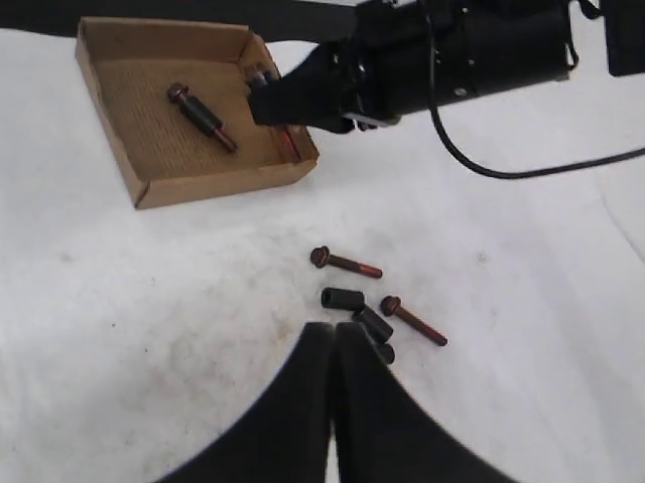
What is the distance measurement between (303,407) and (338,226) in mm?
389

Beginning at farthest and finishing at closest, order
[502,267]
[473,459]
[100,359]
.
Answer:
1. [502,267]
2. [100,359]
3. [473,459]

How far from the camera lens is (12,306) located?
30.2cm

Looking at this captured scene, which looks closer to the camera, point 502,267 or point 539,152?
point 502,267

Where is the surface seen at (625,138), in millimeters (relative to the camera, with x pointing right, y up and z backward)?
(558, 151, -929)

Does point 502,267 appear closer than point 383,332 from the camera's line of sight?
No

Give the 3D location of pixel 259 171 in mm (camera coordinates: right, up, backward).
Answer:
(-52, 39, -402)

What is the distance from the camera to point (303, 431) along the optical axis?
7.2 centimetres

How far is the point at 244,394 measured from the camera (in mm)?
349

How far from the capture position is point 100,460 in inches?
11.37

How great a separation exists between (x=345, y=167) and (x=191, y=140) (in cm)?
16.1

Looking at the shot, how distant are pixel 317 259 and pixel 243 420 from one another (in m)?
0.348

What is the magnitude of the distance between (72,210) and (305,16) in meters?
0.380

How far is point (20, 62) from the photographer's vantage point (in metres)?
0.379

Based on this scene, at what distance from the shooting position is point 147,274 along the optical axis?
354 millimetres

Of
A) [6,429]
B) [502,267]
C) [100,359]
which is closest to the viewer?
[6,429]

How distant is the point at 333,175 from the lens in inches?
19.59

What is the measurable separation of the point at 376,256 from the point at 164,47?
26.9 centimetres

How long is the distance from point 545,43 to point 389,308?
0.256 metres

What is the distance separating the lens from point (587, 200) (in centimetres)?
74.0

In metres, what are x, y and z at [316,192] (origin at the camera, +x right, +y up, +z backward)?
(-0.006, 0.026, -0.475)

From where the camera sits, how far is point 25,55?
0.383m

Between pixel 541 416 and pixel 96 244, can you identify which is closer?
pixel 96 244
